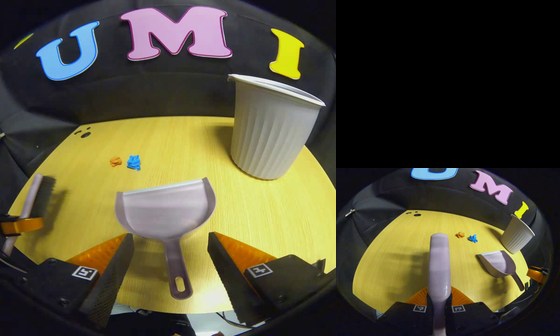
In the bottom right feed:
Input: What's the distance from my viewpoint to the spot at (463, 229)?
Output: Depth: 41.8 cm.
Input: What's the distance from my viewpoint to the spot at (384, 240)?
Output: Depth: 24.3 cm.
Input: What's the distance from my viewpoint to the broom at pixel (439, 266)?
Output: Depth: 11.5 cm.
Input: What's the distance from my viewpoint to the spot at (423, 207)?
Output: Depth: 48.6 cm.
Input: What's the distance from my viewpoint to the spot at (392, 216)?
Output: Depth: 41.5 cm.
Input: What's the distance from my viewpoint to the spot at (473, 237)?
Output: Depth: 34.3 cm.
